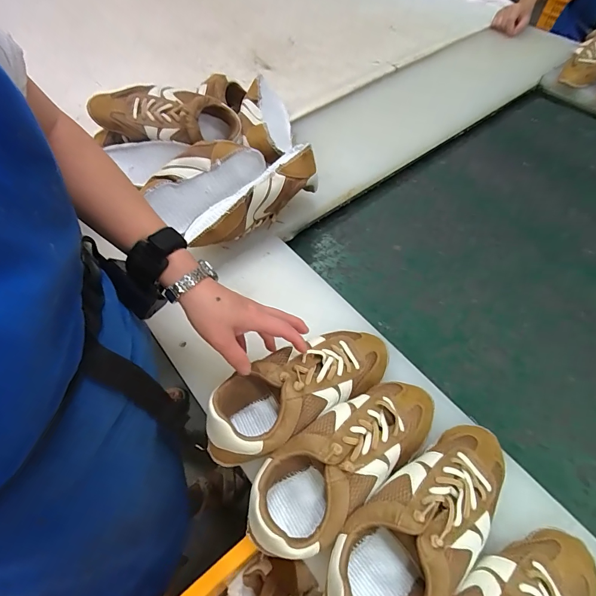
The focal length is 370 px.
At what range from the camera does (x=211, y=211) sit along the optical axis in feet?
1.937

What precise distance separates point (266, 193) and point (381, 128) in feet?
1.542

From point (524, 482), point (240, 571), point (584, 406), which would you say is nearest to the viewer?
point (524, 482)

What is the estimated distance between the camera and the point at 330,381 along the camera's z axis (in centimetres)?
41.5

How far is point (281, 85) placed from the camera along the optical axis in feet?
2.808

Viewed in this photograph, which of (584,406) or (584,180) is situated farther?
(584,180)

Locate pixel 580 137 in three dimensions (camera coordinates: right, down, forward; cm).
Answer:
(64.8, -37.0, 84.5)

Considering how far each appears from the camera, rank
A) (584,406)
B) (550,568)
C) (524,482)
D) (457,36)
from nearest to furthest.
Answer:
(550,568) → (524,482) → (584,406) → (457,36)

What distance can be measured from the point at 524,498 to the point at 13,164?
0.539m

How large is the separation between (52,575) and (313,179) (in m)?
0.582

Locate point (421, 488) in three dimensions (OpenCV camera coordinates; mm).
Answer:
(116, 179, 355)

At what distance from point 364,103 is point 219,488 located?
106.1 centimetres

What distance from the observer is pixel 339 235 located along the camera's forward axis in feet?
2.197

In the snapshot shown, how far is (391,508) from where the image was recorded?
343 mm

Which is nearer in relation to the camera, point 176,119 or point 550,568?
point 550,568

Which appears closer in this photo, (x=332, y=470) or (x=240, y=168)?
(x=332, y=470)

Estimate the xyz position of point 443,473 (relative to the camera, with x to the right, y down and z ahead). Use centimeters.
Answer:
(14.0, 16.9, 36.3)

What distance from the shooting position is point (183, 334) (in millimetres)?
497

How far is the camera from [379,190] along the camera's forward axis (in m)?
0.731

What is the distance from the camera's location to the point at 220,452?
405mm

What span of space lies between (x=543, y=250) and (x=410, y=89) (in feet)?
1.691

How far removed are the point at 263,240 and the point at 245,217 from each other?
2.30 inches

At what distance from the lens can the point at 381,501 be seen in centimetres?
35.2
